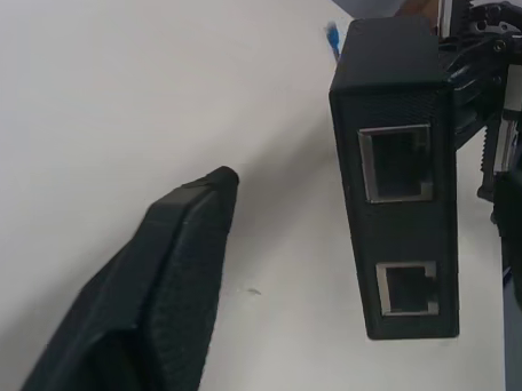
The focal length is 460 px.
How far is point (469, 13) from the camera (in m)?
0.168
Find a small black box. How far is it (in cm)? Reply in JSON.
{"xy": [390, 90], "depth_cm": 8.9}
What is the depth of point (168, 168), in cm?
24.4
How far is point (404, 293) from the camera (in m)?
0.107
